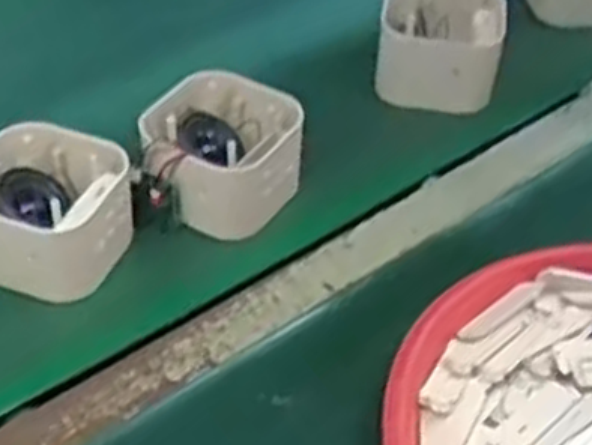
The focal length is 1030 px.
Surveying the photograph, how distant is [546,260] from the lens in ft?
1.995

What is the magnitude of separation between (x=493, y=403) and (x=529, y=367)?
31 mm

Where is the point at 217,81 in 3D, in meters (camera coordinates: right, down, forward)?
(-0.051, -0.091, 0.681)

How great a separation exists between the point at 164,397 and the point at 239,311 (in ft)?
0.259

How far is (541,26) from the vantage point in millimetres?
892

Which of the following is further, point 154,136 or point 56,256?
point 154,136

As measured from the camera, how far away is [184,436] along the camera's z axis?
0.530 meters

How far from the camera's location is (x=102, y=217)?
605mm

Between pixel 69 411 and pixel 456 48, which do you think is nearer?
pixel 69 411

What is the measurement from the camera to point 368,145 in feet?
2.750

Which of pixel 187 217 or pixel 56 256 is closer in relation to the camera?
pixel 56 256

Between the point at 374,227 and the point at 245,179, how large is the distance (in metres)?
0.087

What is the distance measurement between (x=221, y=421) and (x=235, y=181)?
0.534 feet

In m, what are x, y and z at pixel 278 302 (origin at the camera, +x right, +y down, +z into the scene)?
(-0.010, 0.048, 0.611)

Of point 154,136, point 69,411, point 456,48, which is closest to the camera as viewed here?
point 69,411

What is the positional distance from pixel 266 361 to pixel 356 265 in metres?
0.098

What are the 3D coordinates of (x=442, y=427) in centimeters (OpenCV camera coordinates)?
(7.6, 10.6, 52.8)

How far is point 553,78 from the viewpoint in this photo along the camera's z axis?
873mm

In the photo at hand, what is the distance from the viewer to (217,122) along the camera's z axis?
0.678 meters

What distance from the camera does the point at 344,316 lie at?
0.618 meters

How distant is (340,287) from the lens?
0.626 meters

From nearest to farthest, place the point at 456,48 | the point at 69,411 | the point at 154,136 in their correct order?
the point at 69,411 < the point at 154,136 < the point at 456,48

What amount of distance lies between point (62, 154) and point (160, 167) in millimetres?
63
